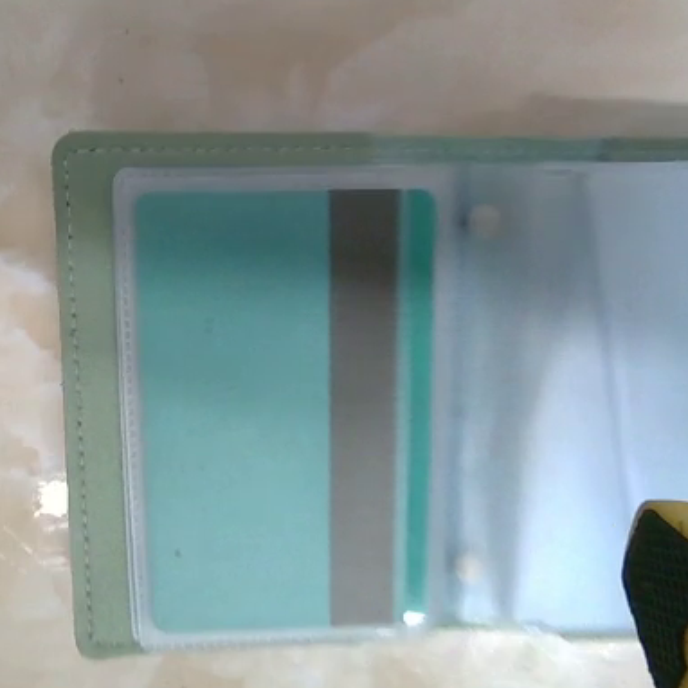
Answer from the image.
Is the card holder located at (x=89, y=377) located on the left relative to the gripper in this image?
Yes
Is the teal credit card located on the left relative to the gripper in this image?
Yes
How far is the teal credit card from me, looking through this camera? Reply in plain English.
The depth is 0.134 m.
